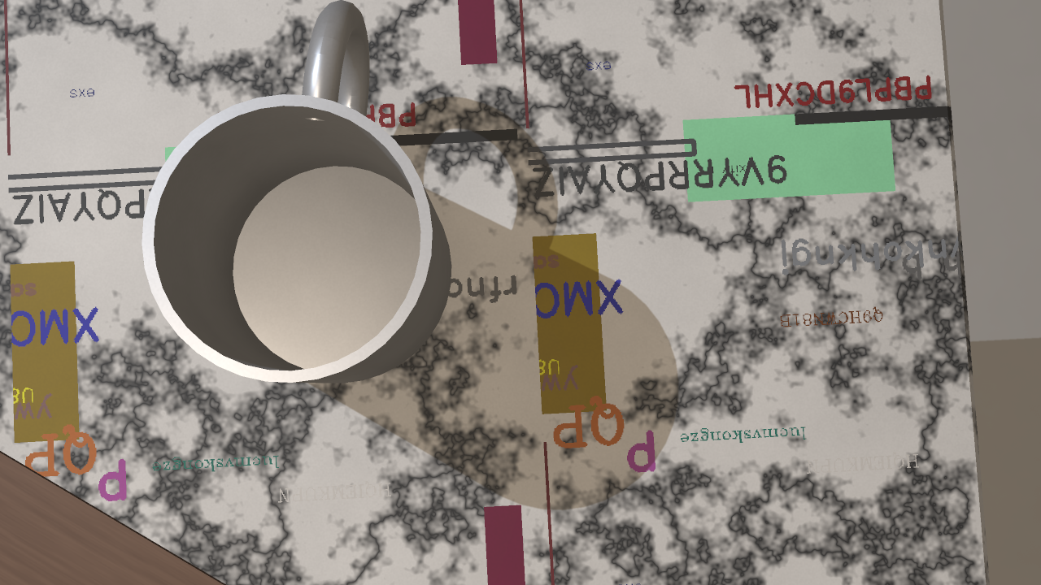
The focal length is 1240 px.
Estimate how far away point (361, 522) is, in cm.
40.2
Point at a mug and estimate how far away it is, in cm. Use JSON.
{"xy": [298, 229], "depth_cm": 40.5}
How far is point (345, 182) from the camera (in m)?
0.406
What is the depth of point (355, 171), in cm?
40.6
